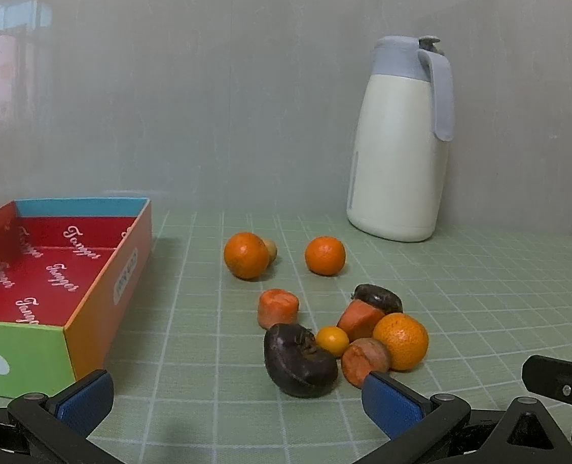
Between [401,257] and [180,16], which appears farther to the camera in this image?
[180,16]

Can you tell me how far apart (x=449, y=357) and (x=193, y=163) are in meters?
0.431

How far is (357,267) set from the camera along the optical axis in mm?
390

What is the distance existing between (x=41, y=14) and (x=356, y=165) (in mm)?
531

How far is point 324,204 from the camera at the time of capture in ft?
1.918

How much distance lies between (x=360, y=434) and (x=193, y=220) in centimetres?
35.8

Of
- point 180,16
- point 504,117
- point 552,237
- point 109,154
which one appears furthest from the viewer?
point 552,237

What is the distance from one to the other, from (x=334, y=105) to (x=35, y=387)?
1.678ft

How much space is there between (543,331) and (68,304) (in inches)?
16.92

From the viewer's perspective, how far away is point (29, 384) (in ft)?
0.516

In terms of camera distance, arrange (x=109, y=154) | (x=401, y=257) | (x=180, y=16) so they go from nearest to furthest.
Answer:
(x=401, y=257) → (x=180, y=16) → (x=109, y=154)

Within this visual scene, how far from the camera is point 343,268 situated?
0.387 meters

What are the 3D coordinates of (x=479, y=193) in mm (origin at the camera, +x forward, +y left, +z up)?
(606, -341, 76)

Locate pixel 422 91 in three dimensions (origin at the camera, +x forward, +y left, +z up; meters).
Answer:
(0.414, -0.165, 0.171)

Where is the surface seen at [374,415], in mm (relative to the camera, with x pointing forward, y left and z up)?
(122, -33, -64)

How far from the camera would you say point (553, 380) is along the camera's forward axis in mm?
138

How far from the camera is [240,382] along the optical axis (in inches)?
8.41

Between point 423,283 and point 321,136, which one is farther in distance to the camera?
point 321,136

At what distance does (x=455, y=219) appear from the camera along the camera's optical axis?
0.614m

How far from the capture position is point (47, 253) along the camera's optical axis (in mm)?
345

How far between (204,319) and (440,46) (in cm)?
54.1

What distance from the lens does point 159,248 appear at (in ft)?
1.277

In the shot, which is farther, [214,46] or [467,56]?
[467,56]
